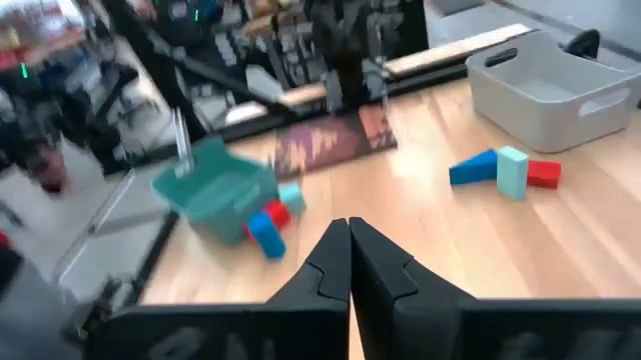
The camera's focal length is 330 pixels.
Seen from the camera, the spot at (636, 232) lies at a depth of 31 cm.
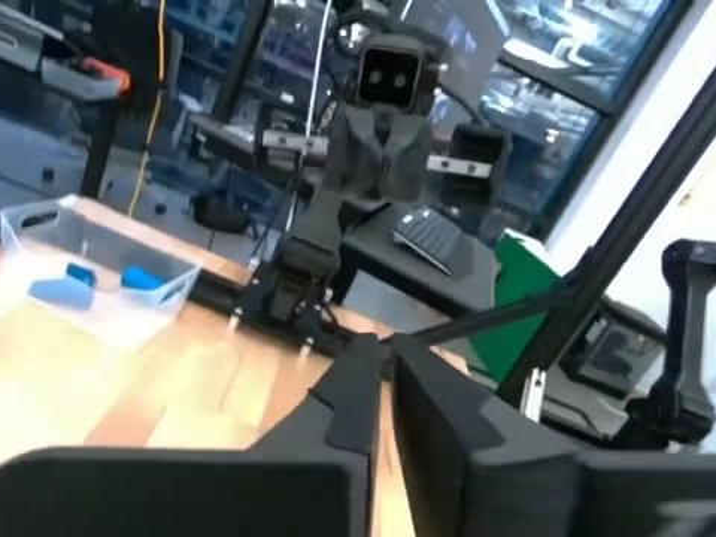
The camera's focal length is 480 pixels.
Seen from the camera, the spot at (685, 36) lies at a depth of 291 cm.
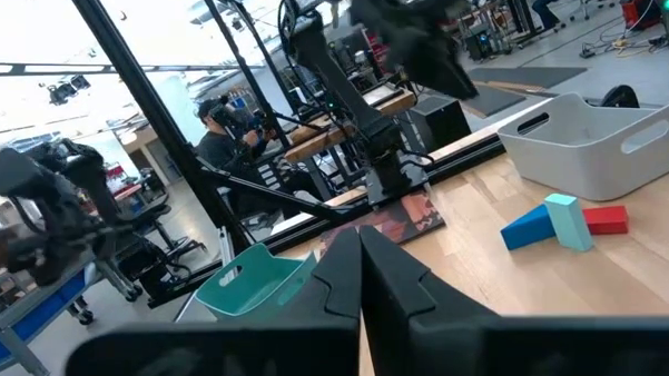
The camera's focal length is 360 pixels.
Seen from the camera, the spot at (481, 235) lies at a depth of 49 cm.
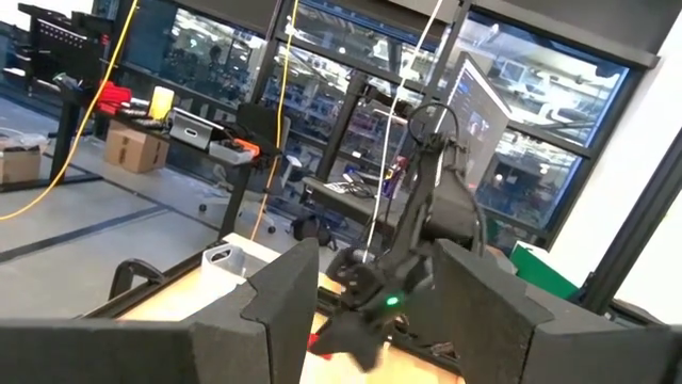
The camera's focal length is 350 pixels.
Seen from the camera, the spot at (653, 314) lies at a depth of 265 cm.
